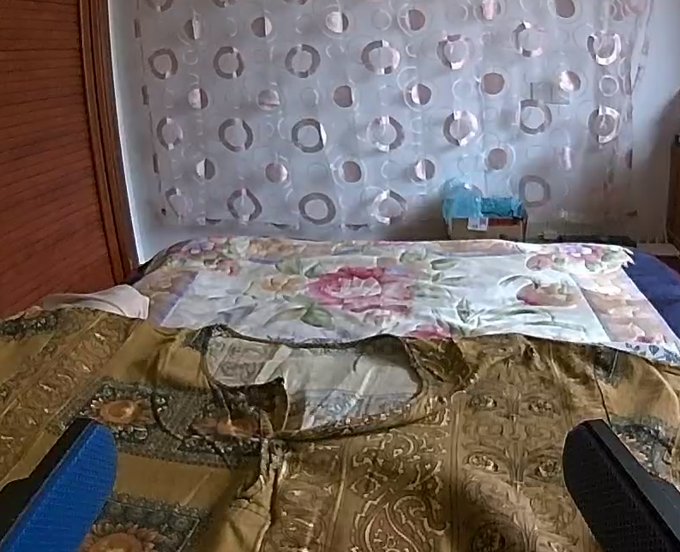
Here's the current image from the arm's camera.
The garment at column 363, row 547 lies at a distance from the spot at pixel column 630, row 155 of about 2.06 m.
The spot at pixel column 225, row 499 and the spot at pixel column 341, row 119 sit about 1.85 m from each other.
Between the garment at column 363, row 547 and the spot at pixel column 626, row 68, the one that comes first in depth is the garment at column 363, row 547.
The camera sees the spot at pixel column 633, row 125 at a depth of 1.81 m.
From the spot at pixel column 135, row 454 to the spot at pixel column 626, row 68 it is 2.10 m.
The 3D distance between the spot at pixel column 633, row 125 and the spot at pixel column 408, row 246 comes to 1.16 m.
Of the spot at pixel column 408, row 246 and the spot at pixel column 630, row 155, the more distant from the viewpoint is the spot at pixel column 630, row 155.
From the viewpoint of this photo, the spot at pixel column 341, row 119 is 1.98 m away.
